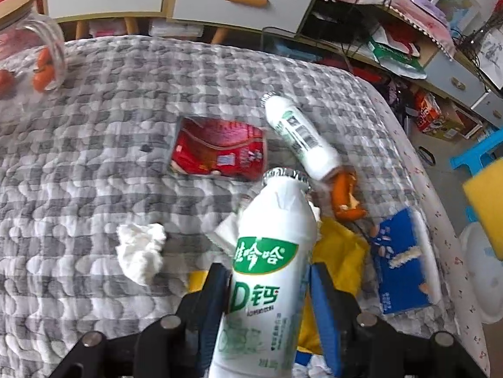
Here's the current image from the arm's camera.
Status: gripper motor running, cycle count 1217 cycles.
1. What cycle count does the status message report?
1217 cycles
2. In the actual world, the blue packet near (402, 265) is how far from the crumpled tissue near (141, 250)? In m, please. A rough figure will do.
0.22 metres
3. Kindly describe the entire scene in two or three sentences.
A grey and white quilted cover is spread over a surface holding a crumpled white tissue, a red package, a blue packet, a yellow wrapper and two white bottles with green labels. A black two-fingered gripper is positioned around the nearer bottle. A clear jar containing orange-red items stands at the upper left, while drawers and assorted clutter are visible in the background.
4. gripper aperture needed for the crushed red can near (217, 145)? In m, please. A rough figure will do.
0.07 metres
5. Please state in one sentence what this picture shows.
The picture shows a black gripper at a white bottle with a green label, above a grey and white quilted surface scattered with wrappers and other small items.
